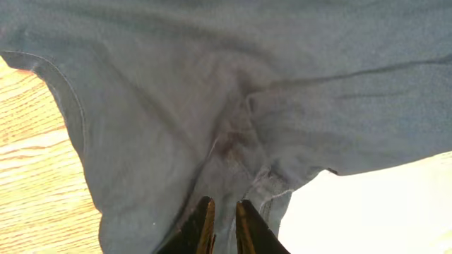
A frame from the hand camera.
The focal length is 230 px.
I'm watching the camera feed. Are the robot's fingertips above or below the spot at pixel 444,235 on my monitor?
The robot's fingertips appear above the spot at pixel 444,235 in the image.
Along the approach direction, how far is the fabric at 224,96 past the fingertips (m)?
0.107 meters from the fingertips.
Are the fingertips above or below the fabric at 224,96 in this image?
In the image, the fingertips are below the fabric at 224,96.
